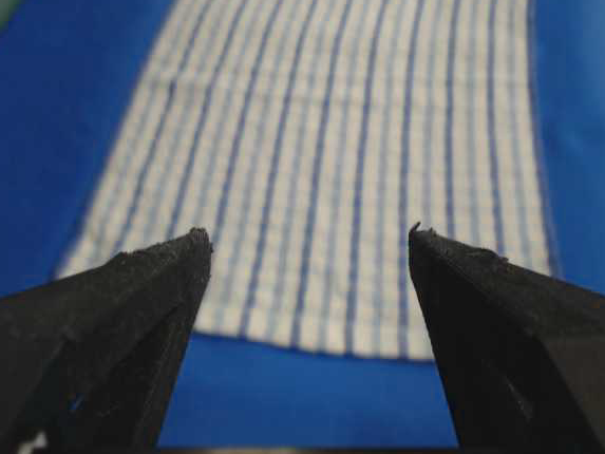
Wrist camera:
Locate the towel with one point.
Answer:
column 334, row 150
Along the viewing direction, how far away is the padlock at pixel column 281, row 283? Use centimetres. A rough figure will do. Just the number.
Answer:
Not in the image
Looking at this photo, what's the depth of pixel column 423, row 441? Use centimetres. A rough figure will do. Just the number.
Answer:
30
